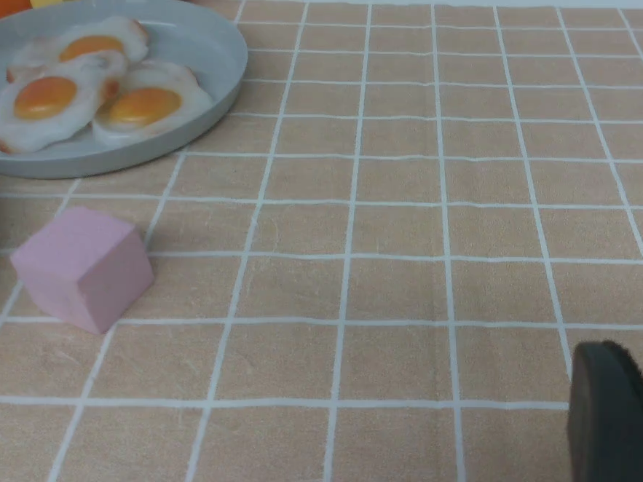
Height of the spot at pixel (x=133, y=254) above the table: 23 millimetres.
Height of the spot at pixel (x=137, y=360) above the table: 0 millimetres.
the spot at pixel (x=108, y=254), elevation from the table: 33 millimetres.
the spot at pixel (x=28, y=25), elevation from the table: 16 millimetres.
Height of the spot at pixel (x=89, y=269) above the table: 33 millimetres.
